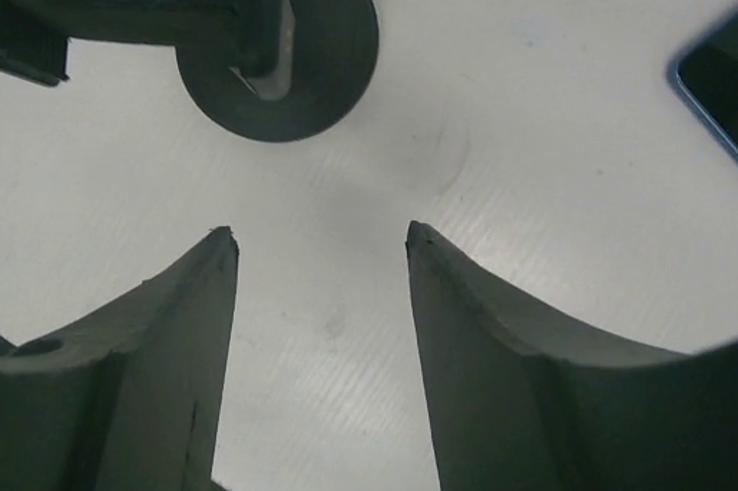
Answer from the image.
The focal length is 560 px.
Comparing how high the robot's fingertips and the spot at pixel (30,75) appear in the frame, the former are lower.
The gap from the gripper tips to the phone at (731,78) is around 254 mm.
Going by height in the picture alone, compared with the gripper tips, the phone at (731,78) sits higher.
